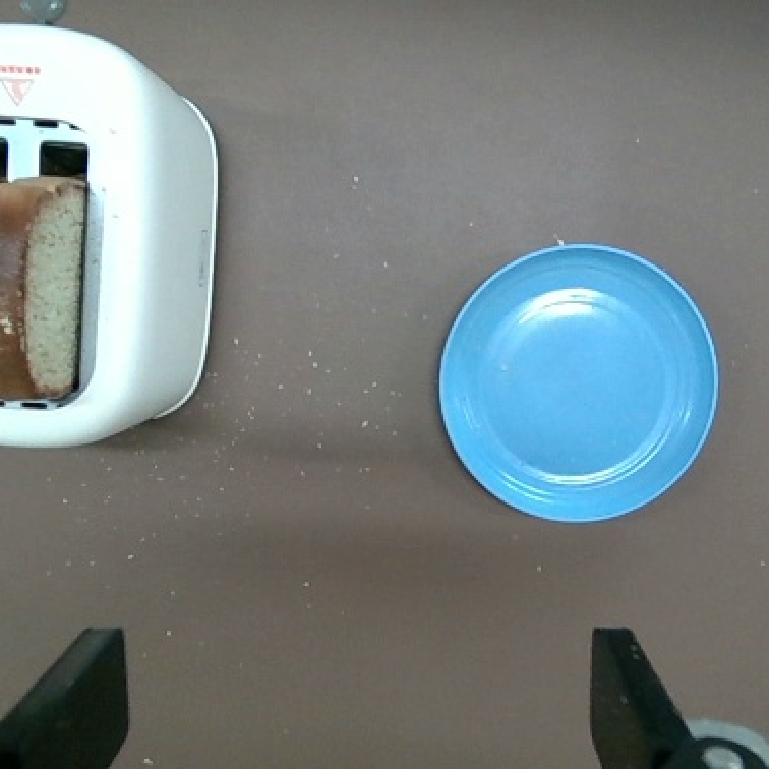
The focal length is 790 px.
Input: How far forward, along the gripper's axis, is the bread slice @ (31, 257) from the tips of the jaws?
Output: ~18.5 centimeters
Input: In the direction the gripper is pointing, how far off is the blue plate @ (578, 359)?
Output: ~41.4 centimeters
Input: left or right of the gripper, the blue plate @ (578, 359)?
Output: right
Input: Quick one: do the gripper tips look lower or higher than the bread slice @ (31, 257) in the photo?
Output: lower
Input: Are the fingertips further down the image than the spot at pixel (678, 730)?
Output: no
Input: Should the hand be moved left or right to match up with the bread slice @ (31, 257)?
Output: left
